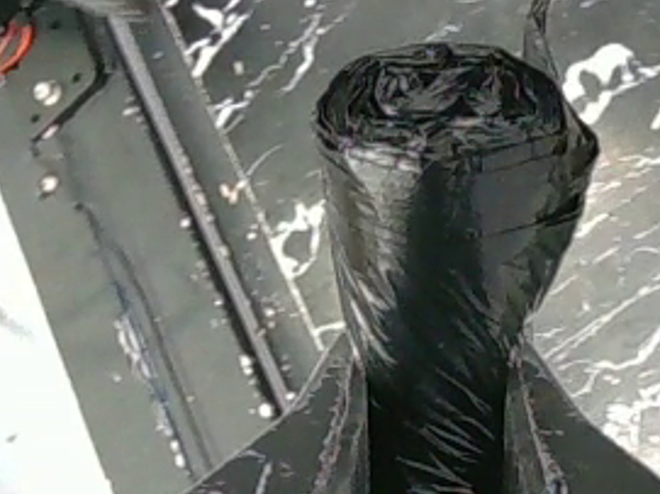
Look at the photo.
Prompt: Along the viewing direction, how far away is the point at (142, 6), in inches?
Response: About 7.0 in from the camera.

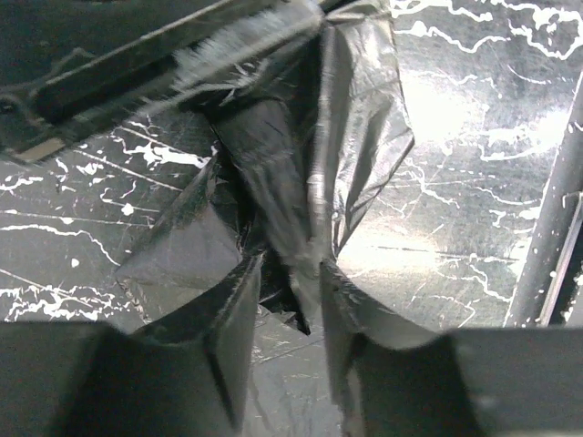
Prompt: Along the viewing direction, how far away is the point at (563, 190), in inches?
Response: About 9.2 in from the camera.

